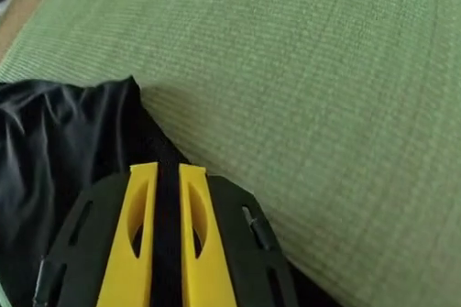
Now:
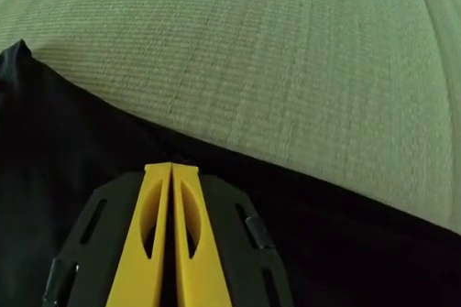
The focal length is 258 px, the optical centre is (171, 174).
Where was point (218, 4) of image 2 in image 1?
[387, 91]
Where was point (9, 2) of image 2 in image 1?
[111, 2]
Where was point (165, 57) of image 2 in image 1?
[315, 160]
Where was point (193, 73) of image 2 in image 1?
[345, 198]
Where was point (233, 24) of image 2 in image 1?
[401, 132]
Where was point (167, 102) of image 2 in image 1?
[308, 228]
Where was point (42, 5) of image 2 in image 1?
[153, 20]
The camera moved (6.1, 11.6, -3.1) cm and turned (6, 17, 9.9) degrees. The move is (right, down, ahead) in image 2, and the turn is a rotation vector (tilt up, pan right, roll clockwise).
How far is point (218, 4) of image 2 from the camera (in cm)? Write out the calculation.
Match in image 1: (387, 91)
Lens distortion: too large to triangulate
Depth ≈ 25.5 cm
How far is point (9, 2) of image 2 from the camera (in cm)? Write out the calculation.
Match in image 1: (111, 2)
Lens distortion: too large to triangulate
Depth ≈ 38.9 cm
